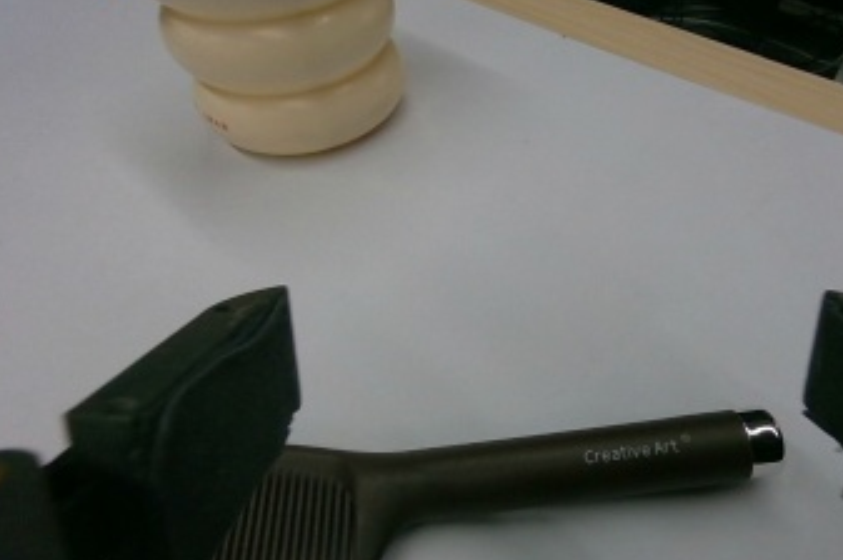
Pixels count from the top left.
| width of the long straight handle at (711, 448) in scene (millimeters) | 16 |
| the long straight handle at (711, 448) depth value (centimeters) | 14.2 |
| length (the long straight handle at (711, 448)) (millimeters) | 100 |
